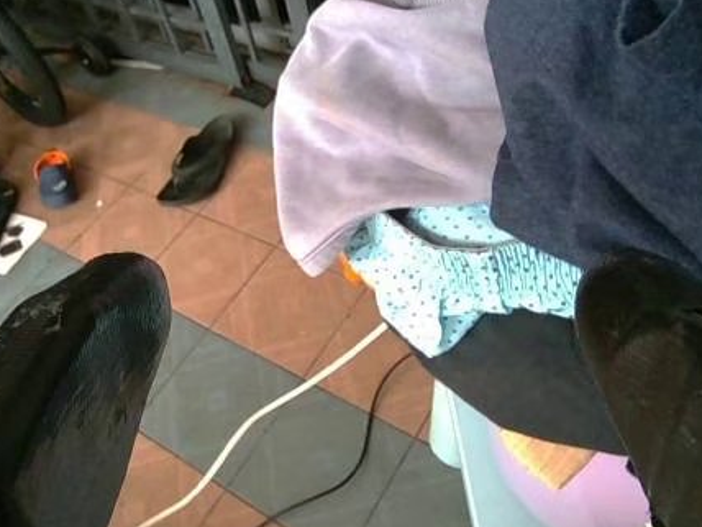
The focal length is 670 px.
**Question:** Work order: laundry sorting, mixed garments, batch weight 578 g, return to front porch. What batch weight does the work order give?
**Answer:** 578 g

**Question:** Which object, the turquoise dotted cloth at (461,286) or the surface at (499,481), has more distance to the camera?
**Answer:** surface at (499,481)

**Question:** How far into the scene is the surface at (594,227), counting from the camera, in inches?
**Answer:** 8.1

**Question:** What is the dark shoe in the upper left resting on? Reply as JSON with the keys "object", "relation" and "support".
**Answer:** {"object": "dark shoe", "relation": "on", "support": "tiled floor"}

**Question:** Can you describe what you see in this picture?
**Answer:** Two dark gripper fingers frame a pile of lavender, navy, dotted turquoise and black fabric, with cables, a shoe and other small items on a tiled floor beyond.

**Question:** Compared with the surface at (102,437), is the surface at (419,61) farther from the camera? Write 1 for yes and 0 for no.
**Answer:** 1

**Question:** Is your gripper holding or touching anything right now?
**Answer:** My gripper is open with nothing clearly held, though I can't tell whether the right finger is touching the fabric near it.

